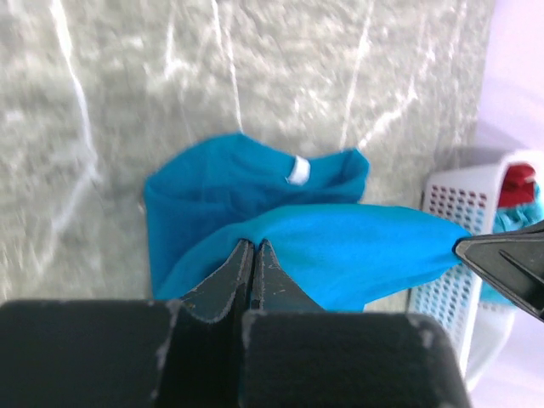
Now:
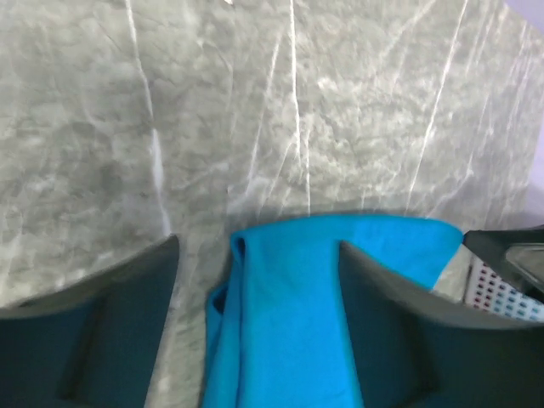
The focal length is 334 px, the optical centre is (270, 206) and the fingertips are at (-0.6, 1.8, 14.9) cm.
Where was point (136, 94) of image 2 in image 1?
out of view
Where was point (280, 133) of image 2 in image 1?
[196, 17]
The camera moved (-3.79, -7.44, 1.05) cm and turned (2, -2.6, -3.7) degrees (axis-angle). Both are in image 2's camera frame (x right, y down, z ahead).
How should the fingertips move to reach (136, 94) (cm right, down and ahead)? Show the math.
Same point in image 1: out of view, so can't triangulate
Estimated depth ~ 16.0 cm
Right of the camera = (x - centre x) * depth / focal length = (136 - 270) * 16.0 / 334 = -6.4 cm
Down from the camera = (y - centre y) * depth / focal length = (94 - 206) * 16.0 / 334 = -5.4 cm
Offset = (right, down, depth) - fingertips = (-6.4, -5.4, 16.0) - (-0.6, 1.8, 14.9) = (-5.8, -7.2, 1.1) cm
Is that point where the fingertips would close? no
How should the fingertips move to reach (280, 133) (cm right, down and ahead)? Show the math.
Same point in image 1: (196, 17)
Lens distortion: small
With the camera's turn undone = (196, 17) rotated by (-2, 2.6, 3.7) degrees = (225, 30)
Shift in y = 30 - 133 = -103 px
Pixels from centre = 30 - 206 = -176 px
Depth = (focal length * move down - pixels from centre * move ahead) / shift = (334 * (-7.44) - (-176) * 1.05) / (-103) = (-2484.96 - (-184.8)) / (-103) = -2300.16 / (-103) = 22.3 cm
Right of the camera = (x - centre x) * depth / focal length = (280 - 270) * 22.3 / 334 = 0.7 cm
Down from the camera = (y - centre y) * depth / focal length = (133 - 206) * 22.3 / 334 = -4.9 cm
Offset = (right, down, depth) - fingertips = (0.7, -4.9, 22.3) - (-0.6, 1.8, 14.9) = (1.3, -6.7, 7.4) cm
Is that point where the fingertips would close? no
